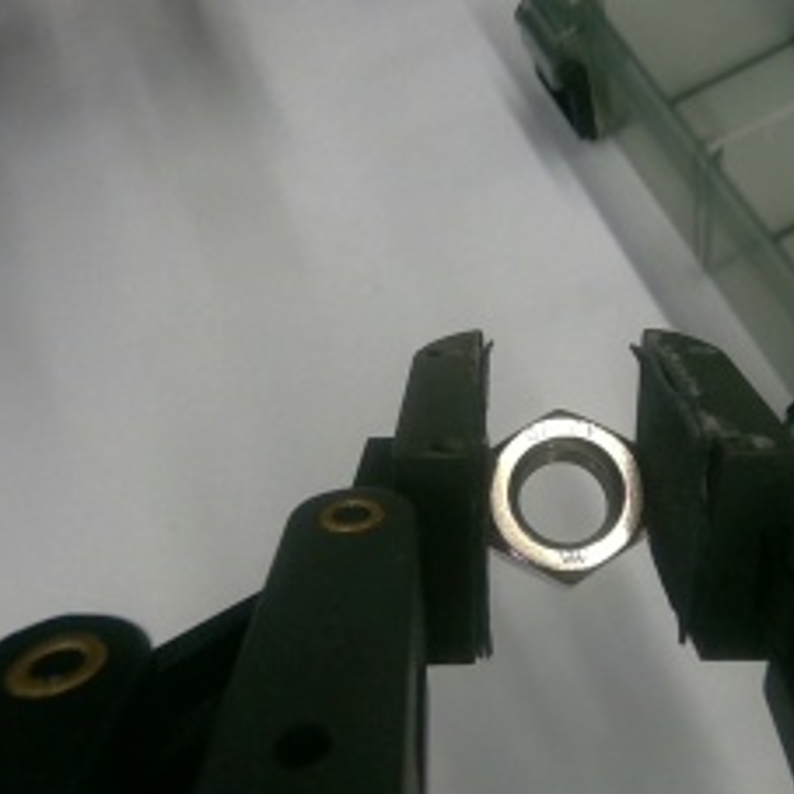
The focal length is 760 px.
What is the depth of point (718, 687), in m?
0.143
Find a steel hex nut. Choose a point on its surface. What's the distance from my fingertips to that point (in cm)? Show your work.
Where the fingertips would meet: at (569, 463), depth ~ 11.2 cm
Steel hex nut: at (564, 438), depth ~ 9.1 cm
Forward = object depth - fingertip depth = 9.1 - 11.2 = -2.1 cm
Right of the fingertips ~ -0.2 cm
Down from the fingertips ~ -0.4 cm
Total distance = sqrt(forward**2 + right**2 + down**2) = sqrt((-2.1)**2 + (-0.2)**2 + (-0.4)**2) = 2.1 cm
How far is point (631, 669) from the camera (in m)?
0.147
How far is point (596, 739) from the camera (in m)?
0.143
